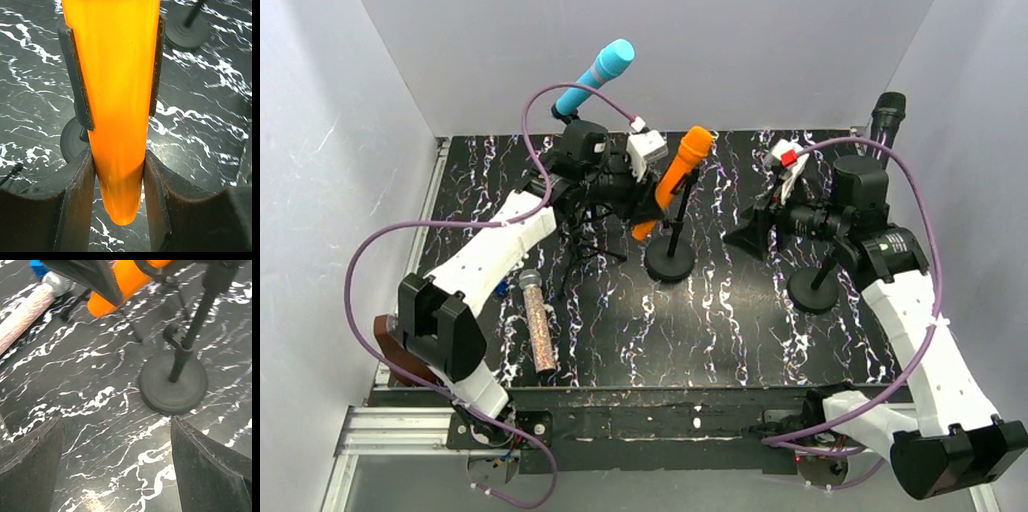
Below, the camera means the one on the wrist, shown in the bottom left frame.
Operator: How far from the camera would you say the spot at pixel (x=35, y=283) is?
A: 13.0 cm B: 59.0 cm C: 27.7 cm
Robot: B: 59.0 cm
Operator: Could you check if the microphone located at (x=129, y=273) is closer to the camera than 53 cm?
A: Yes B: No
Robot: A: Yes
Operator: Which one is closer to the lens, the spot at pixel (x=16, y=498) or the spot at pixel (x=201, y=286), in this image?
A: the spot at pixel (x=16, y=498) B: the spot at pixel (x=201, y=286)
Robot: A: the spot at pixel (x=16, y=498)
